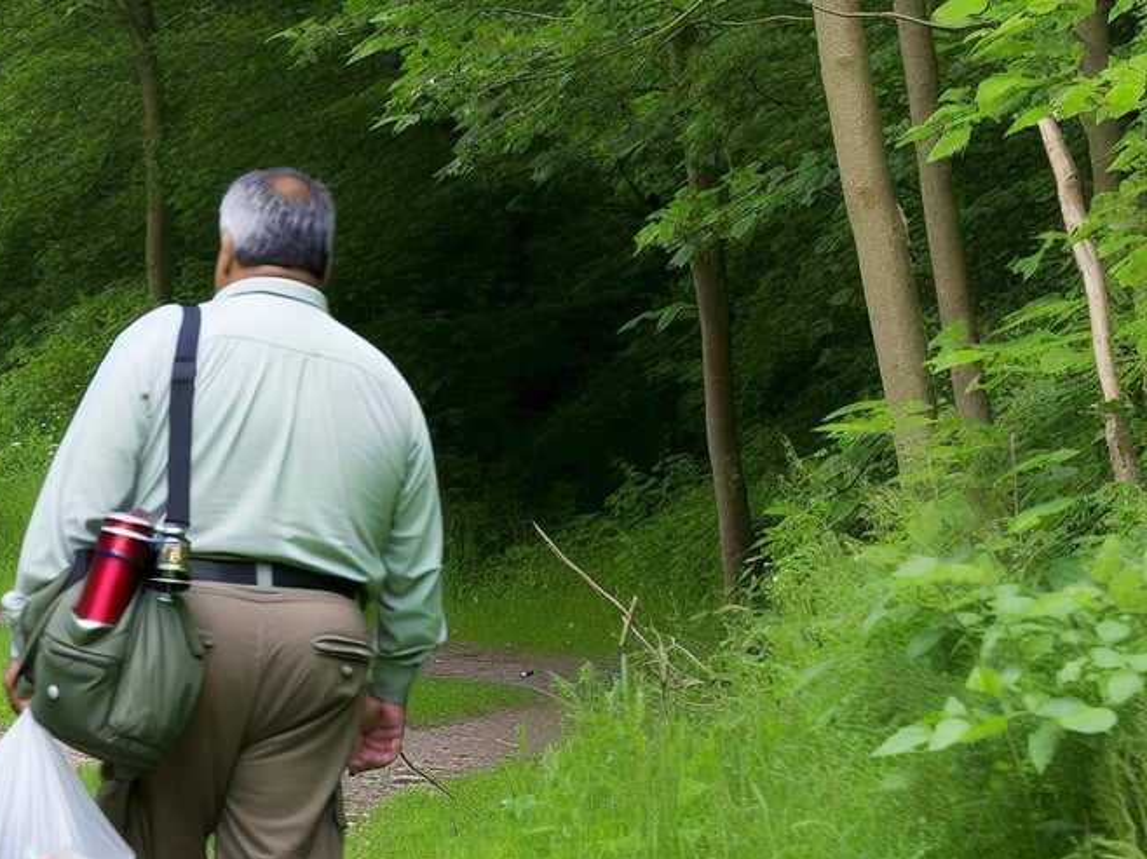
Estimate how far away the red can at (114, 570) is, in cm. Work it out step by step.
Edge pixels: (134, 514), (93, 628)
True span ≈ 24.4 cm
Span in pixels = √((134 − 93)² + (628 − 514)²) = 121 px
Focal length ≈ 4950 px
Depth = focal length × true span ÷ span in pixels = 4950 × 24.4 ÷ 121 = 998.2 cm
